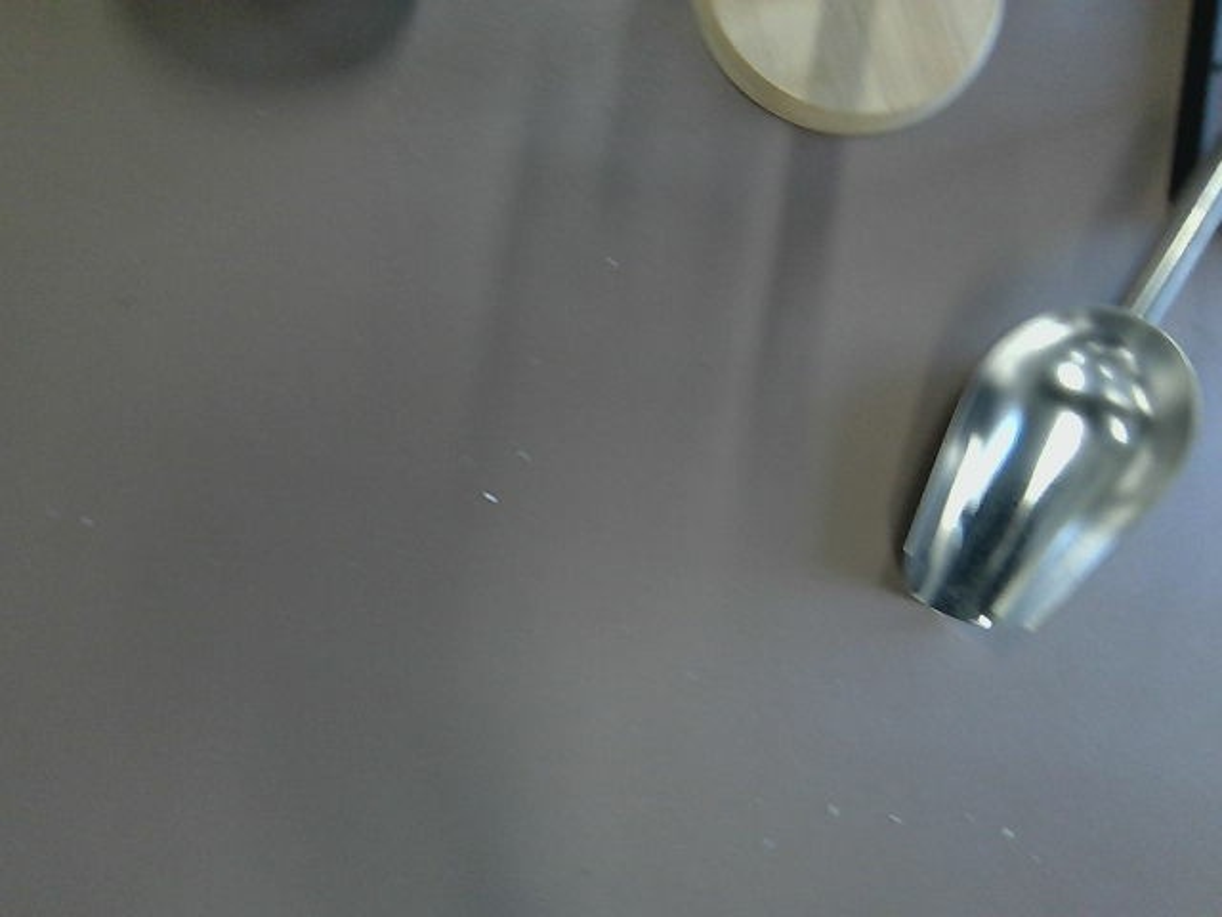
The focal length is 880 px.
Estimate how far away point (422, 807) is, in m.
0.354
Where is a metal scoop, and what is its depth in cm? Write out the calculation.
Location: (999, 558)
Edges: (1017, 328), (1177, 470)
Size in pixels = √((1177 − 1017)² + (470 − 328)²) = 214 px
True size ≈ 9.3 cm
Depth = focal length × true size / size in pixels = 880 × 9.3 / 214 = 38.2 cm
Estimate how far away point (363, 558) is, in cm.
36.1
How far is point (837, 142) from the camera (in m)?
0.390
